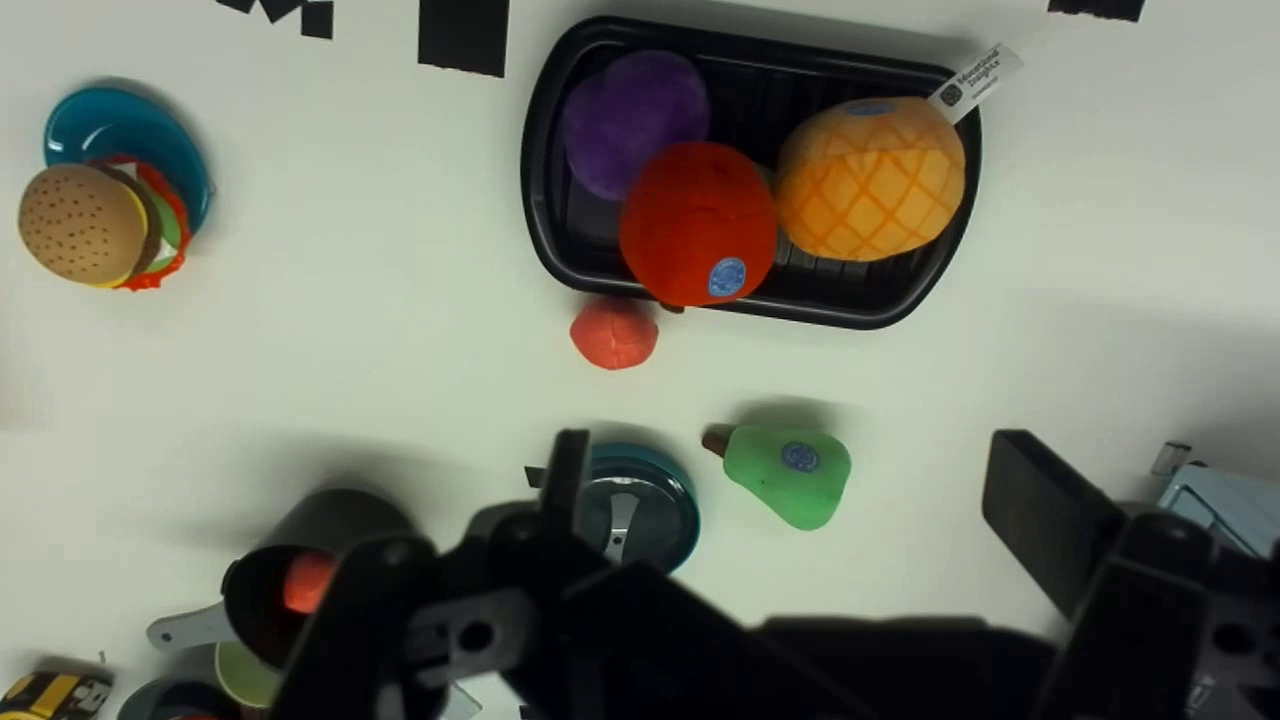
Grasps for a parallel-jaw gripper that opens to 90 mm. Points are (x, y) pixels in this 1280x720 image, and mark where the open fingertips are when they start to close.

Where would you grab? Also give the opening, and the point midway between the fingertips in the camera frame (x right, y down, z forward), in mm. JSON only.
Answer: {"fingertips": [[765, 511], [820, 423]], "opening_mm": 78, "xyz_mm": [101, 72, 494]}

